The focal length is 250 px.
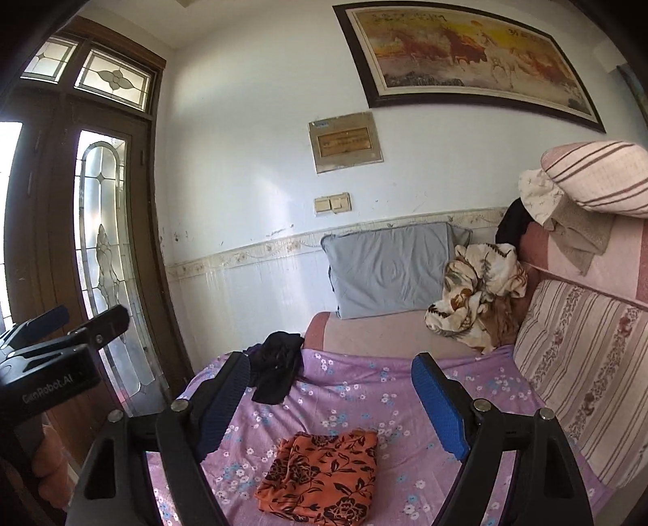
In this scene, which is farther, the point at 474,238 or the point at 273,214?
the point at 273,214

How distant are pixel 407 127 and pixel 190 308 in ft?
5.29

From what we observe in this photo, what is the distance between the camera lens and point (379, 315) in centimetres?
103.9

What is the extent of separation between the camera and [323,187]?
1.14 metres

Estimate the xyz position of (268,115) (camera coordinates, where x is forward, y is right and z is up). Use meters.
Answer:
(1.098, -0.326, 0.918)

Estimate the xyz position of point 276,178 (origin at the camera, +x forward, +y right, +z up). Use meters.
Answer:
(1.166, -0.263, 0.538)

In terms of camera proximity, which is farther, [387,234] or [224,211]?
[224,211]

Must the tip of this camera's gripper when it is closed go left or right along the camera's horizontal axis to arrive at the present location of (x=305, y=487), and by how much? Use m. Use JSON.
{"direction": "left", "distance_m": 0.050}

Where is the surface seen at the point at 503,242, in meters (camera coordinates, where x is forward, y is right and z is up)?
(0.860, 0.744, 0.179)

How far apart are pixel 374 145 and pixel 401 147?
0.450ft

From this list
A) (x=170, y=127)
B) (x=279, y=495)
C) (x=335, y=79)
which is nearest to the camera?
(x=279, y=495)

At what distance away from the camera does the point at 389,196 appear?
1098mm

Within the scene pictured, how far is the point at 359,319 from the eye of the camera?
1.05 metres

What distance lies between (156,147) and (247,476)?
1.81 m

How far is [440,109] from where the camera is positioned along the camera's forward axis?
95.7cm

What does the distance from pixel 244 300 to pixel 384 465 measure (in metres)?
1.08

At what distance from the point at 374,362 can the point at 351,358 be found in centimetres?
8.7

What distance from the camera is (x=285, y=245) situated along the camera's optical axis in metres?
1.22

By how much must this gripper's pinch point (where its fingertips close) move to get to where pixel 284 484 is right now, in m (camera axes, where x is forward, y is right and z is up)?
(0.275, -0.096, -0.393)

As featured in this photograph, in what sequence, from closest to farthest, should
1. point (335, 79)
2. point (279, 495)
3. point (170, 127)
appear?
point (279, 495)
point (335, 79)
point (170, 127)

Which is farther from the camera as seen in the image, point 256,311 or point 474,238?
point 256,311

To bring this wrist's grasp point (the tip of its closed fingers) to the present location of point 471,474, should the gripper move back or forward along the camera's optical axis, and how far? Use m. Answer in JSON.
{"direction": "back", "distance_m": 0.083}

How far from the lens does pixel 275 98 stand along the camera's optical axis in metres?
1.07

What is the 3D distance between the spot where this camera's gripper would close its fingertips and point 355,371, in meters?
0.84

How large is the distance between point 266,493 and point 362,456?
237 mm

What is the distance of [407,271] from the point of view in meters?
1.02

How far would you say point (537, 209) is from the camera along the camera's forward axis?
0.65 m
